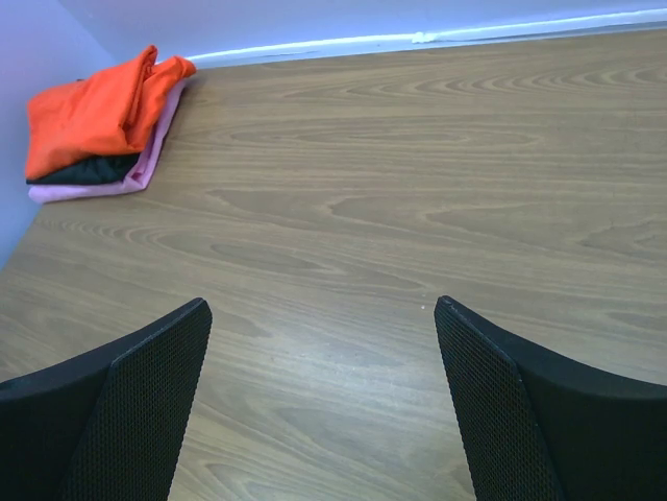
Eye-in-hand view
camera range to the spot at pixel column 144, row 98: 0.589 m
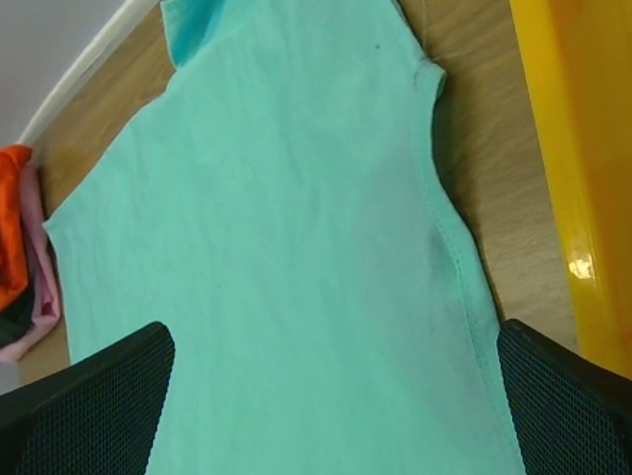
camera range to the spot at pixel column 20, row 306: 0.696 m
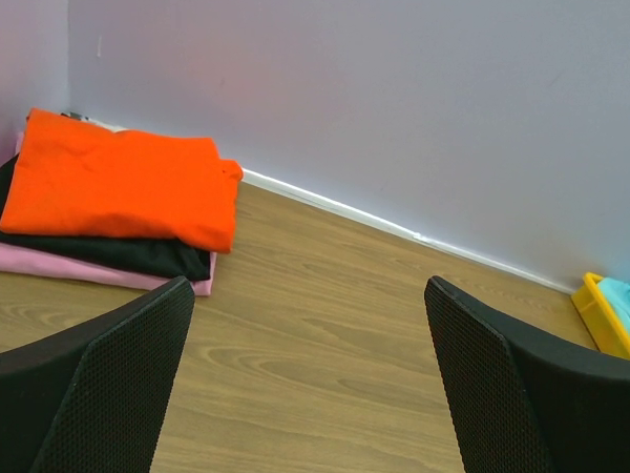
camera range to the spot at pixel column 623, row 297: 0.760 m
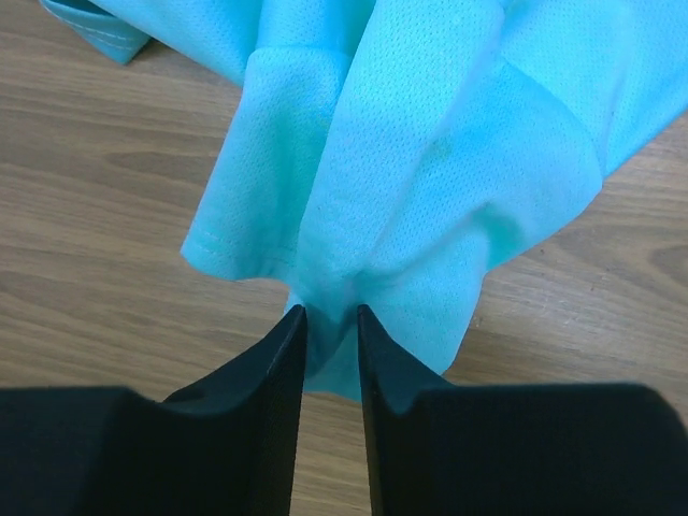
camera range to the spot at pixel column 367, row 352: 0.102 m
